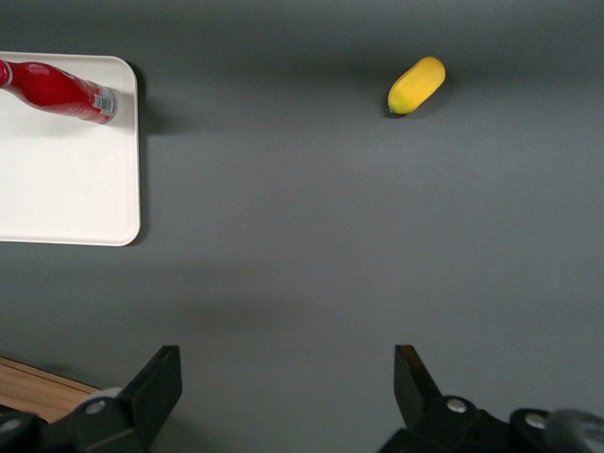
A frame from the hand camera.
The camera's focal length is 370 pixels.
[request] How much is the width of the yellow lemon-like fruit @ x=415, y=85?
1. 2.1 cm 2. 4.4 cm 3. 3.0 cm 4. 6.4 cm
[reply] 2. 4.4 cm
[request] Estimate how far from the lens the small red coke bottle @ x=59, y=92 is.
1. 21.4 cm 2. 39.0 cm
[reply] 2. 39.0 cm
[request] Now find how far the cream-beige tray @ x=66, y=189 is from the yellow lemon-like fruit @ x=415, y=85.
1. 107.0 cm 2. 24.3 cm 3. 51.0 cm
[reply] 3. 51.0 cm
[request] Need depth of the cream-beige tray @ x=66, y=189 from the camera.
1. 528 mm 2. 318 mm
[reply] 1. 528 mm
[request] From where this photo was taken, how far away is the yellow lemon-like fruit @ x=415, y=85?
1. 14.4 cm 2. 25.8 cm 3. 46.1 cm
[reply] 3. 46.1 cm
